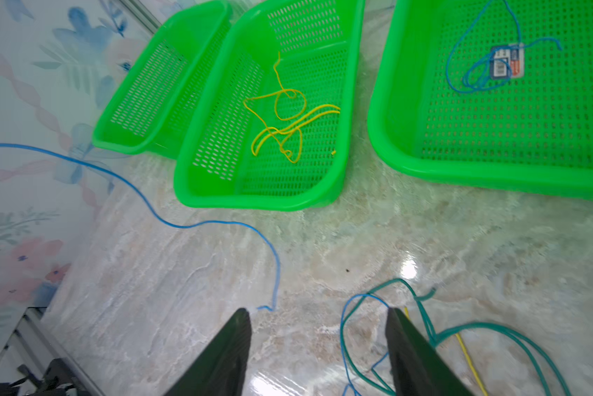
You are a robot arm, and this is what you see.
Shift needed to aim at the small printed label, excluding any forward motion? Right by 25.2 cm and up by 9.0 cm.
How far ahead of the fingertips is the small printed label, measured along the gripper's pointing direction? 30.4 cm.
